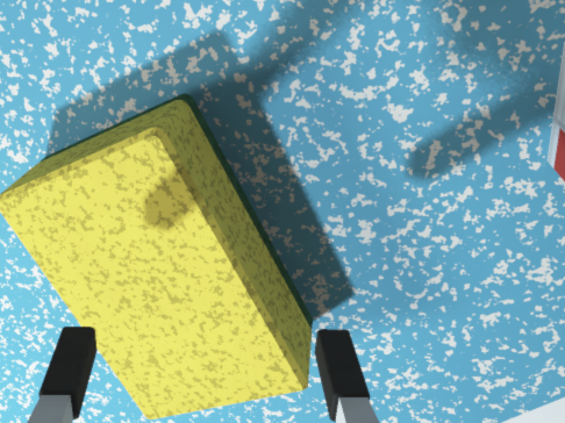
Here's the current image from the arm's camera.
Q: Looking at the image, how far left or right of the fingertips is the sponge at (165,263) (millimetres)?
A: Left by 14 mm.
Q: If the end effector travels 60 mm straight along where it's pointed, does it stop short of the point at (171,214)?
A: No.
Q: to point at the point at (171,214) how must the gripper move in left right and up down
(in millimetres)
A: Left by 12 mm, then up by 24 mm.
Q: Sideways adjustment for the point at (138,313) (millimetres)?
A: Left by 25 mm.
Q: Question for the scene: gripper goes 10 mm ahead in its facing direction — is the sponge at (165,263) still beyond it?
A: Yes.
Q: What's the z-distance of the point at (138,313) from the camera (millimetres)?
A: Approx. 189 mm.
